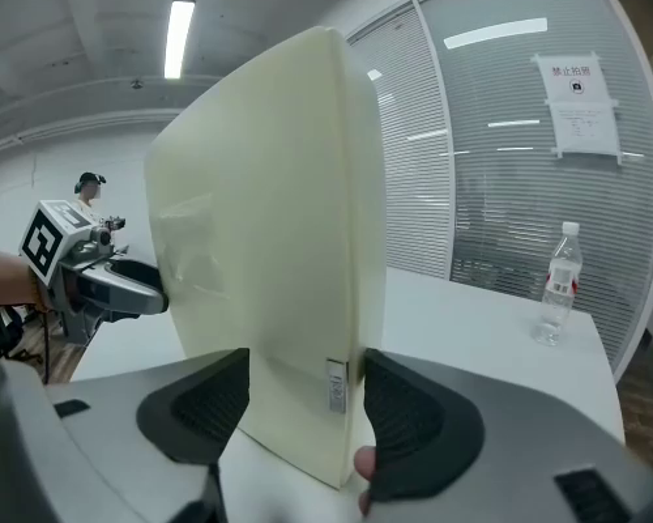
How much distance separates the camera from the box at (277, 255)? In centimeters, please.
Roughly 9 cm from the viewpoint.

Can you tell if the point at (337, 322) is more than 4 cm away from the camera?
yes

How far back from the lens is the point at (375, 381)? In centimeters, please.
That's 8 cm.

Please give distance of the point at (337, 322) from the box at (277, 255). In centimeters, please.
I get 4 cm.

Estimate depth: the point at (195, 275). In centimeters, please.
It's about 12 cm away.

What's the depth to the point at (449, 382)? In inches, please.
Somewhere near 2 in.

